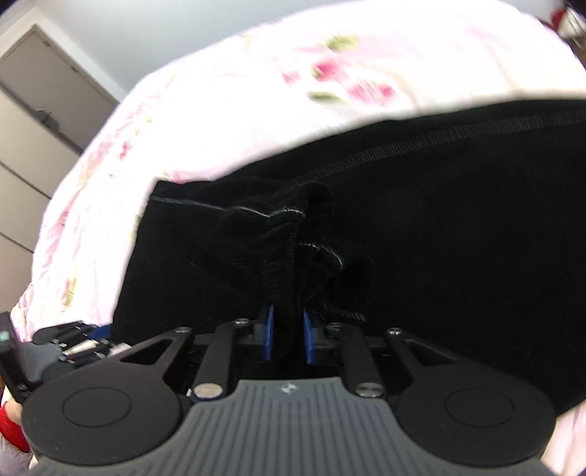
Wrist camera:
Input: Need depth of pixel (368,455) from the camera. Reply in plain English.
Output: Looking through the camera, pixel (368,455) is about 36 millimetres away.
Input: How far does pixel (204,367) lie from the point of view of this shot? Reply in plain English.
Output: From the viewpoint of this photo, pixel (204,367) is 65 millimetres away.
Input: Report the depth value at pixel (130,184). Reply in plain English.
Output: In this image, the depth of pixel (130,184) is roughly 460 millimetres.
